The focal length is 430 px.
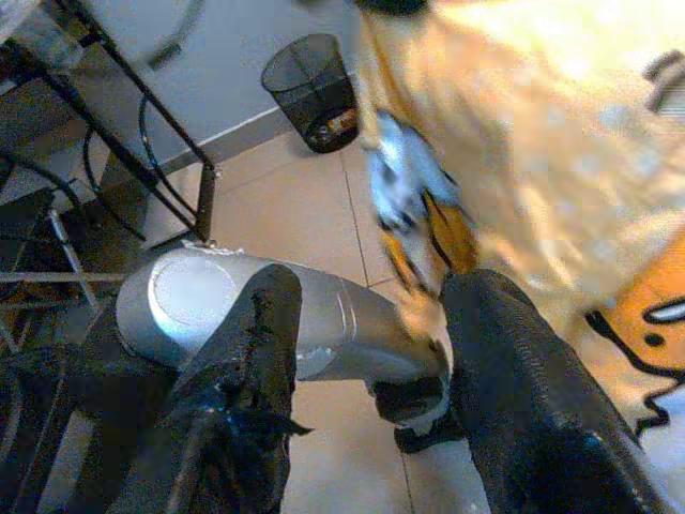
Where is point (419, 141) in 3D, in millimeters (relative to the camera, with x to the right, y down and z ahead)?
(56, -83, 318)

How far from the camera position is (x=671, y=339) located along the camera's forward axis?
0.200 metres

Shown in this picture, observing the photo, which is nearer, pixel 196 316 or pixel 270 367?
pixel 270 367

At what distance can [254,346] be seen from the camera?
70 millimetres

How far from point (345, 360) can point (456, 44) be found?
0.865ft

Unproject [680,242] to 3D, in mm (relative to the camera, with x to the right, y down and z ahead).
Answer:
(161, -5, 203)

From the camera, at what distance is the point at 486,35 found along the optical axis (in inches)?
9.51

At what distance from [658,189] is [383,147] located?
18.7 centimetres

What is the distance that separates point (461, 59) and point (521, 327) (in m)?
0.224

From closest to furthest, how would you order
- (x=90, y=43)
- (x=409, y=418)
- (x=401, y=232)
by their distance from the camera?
(x=401, y=232)
(x=409, y=418)
(x=90, y=43)

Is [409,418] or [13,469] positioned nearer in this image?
[13,469]

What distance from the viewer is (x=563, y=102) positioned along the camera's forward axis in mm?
210

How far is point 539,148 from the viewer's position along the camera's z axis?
0.730ft

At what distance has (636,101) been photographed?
0.617 feet

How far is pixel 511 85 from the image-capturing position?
230mm

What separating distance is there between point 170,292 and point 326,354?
0.138 metres

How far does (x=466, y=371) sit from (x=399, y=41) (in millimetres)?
262

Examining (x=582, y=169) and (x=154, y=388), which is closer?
(x=582, y=169)

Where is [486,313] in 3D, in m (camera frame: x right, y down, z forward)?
(0.027, 0.011, 0.081)

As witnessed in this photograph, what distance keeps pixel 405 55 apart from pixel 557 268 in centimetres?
16.9

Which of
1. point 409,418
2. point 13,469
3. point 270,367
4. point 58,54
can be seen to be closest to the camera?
point 270,367

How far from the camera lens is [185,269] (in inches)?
11.48

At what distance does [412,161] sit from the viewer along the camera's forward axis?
328mm
